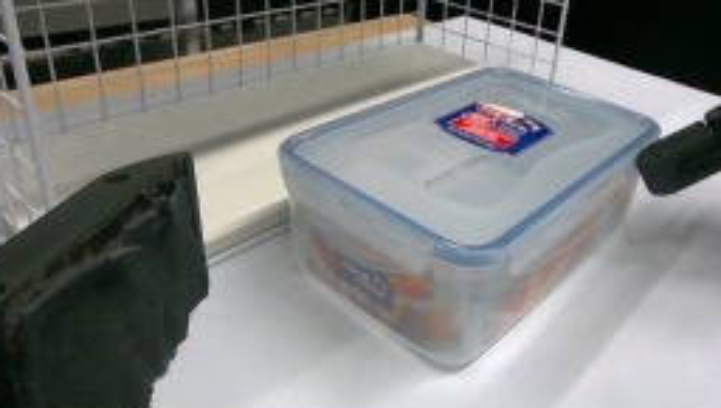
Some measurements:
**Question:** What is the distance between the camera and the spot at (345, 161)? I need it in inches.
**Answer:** 10.9 inches

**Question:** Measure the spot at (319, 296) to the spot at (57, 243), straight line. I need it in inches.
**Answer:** 9.6 inches

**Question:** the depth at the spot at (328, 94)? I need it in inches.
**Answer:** 18.7 inches

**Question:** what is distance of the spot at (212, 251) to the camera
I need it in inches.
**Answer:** 12.6 inches

